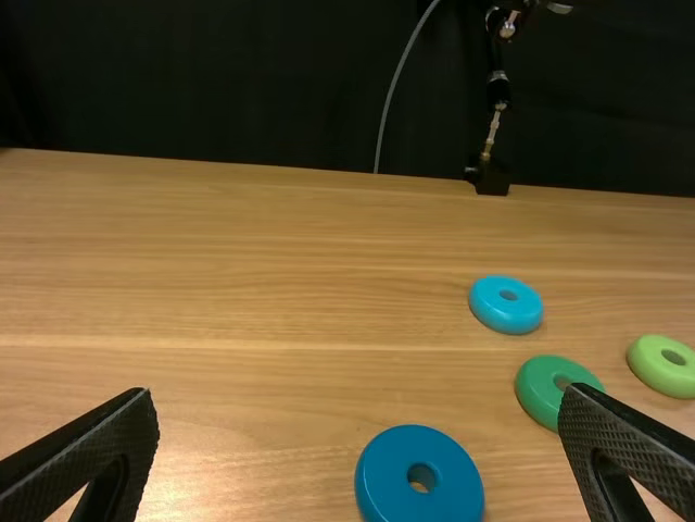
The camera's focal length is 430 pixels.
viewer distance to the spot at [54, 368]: 26.7 cm
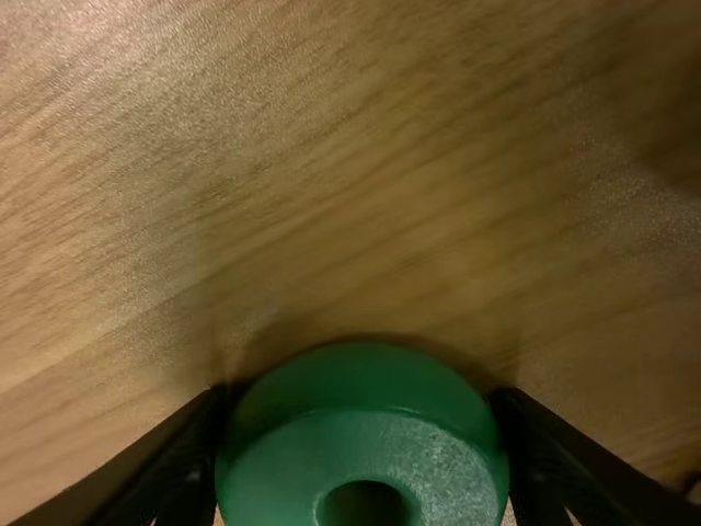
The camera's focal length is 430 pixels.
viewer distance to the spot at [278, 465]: 7.3 cm
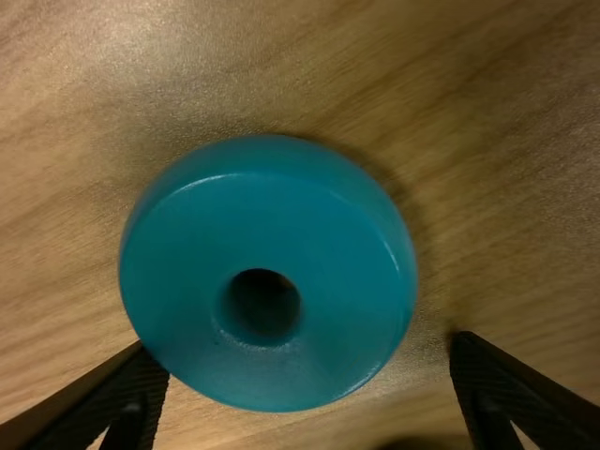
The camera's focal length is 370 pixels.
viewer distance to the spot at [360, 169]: 7.1 cm
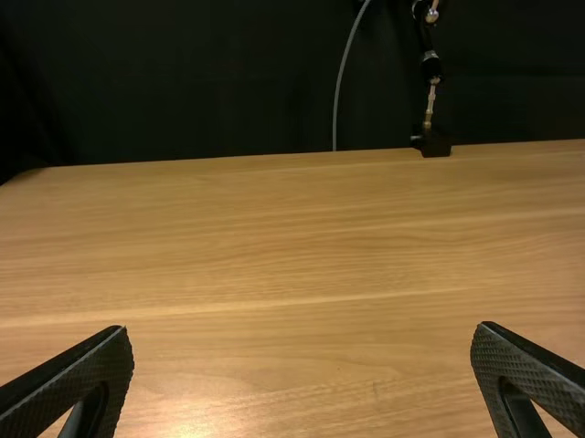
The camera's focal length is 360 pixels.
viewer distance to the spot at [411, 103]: 66.9 cm
